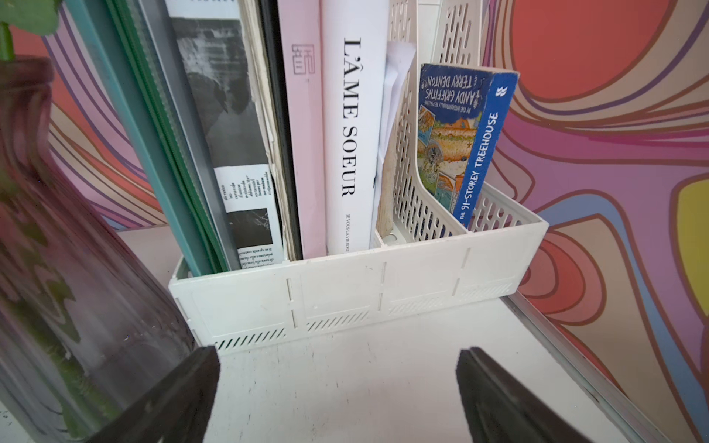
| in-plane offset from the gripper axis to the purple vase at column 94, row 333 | Left: 0.15m; down: 0.03m. |
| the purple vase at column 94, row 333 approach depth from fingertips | 0.04m. |
